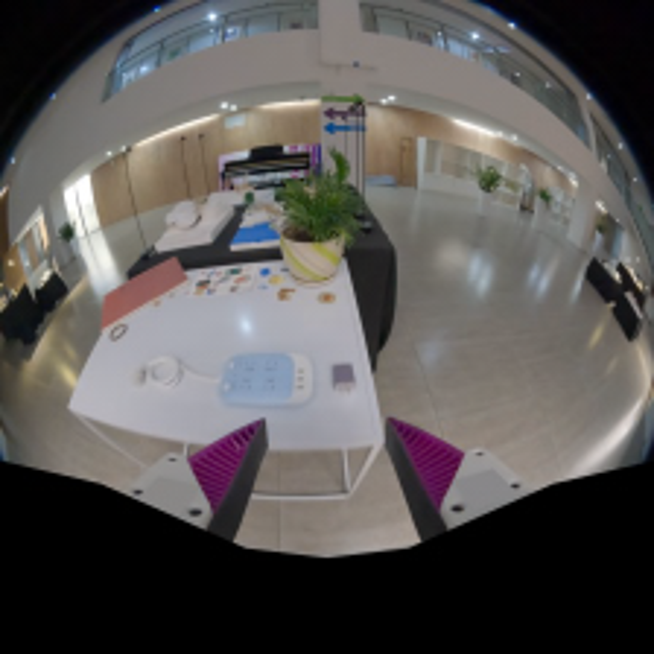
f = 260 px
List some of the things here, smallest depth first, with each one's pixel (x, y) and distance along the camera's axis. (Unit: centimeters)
1. blue power strip: [249, 378]; 45.7 cm
2. potted green plant: [319, 223]; 57.6 cm
3. sticker sheet: [229, 278]; 77.4 cm
4. red folder: [167, 275]; 78.6 cm
5. blue folded cloth: [261, 235]; 100.1 cm
6. potted green plant: [489, 179]; 340.6 cm

